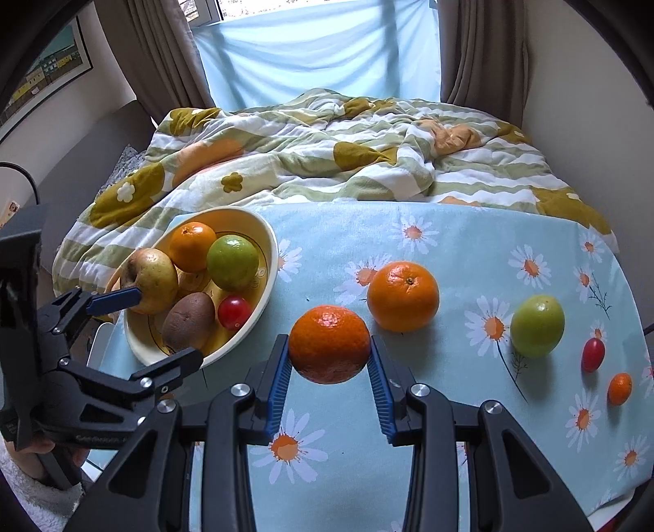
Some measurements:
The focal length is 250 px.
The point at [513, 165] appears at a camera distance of 56.4 cm.
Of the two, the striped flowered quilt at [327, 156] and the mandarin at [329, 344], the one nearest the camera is the mandarin.
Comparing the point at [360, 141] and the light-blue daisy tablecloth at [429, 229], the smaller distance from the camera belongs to the light-blue daisy tablecloth at [429, 229].
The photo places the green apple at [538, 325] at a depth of 14.1 cm.
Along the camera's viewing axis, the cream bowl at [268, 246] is 24.3 cm out.
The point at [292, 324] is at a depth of 22.4 cm.
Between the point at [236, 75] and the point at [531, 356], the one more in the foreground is the point at [531, 356].
